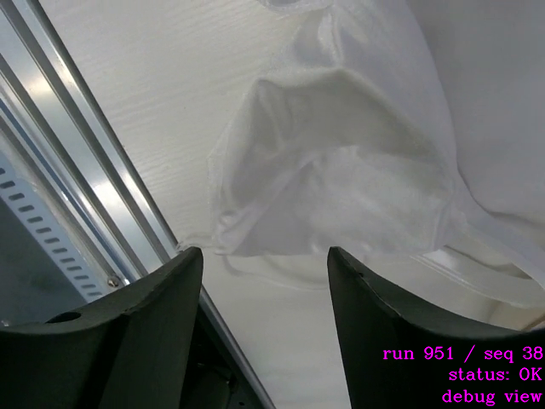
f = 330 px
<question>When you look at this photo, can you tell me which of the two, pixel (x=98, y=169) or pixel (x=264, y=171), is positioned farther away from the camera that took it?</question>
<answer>pixel (x=98, y=169)</answer>
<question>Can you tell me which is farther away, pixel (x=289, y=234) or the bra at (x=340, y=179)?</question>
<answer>pixel (x=289, y=234)</answer>
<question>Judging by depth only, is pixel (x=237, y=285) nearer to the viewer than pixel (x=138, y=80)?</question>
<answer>nope</answer>
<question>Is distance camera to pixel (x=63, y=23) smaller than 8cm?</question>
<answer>nope</answer>
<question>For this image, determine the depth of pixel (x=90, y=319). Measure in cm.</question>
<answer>~7.1cm</answer>
